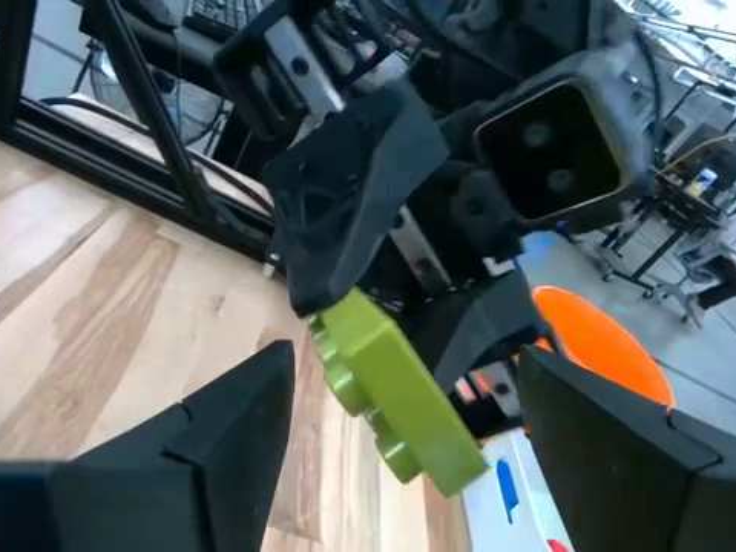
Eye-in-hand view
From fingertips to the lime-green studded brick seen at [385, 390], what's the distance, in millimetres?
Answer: 23
